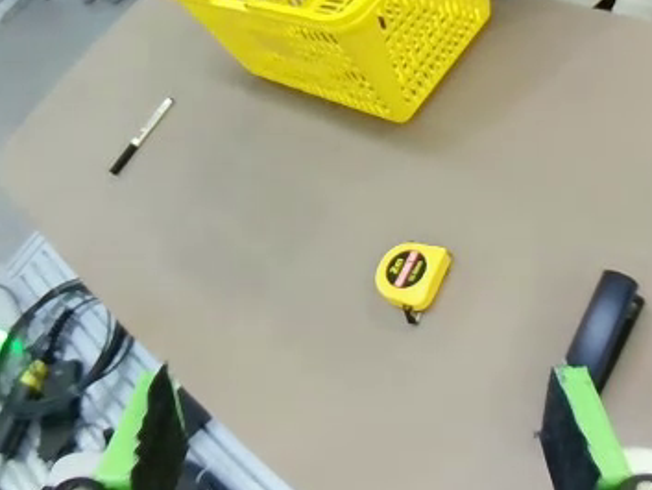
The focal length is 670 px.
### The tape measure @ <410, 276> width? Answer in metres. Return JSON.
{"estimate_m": 0.058}

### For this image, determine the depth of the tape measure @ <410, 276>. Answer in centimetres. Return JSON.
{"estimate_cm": 58.2}

